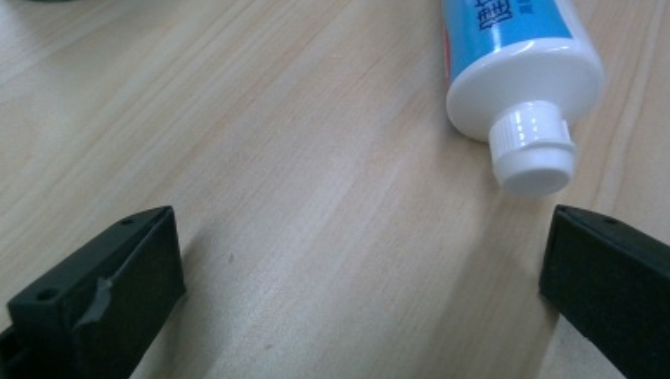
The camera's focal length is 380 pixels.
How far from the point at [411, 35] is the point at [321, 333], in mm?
111
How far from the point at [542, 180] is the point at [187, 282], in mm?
93
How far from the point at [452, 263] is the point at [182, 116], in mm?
95
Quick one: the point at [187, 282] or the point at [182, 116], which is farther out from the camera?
point at [182, 116]
